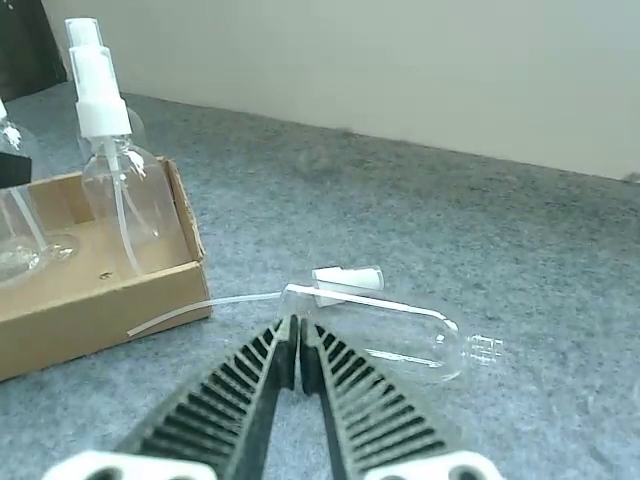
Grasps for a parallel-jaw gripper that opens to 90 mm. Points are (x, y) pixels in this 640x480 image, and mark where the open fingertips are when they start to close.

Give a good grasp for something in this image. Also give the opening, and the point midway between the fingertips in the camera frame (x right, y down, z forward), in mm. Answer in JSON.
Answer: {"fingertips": [[330, 264], [348, 329]], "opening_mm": 58, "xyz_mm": [5, 33, 273]}

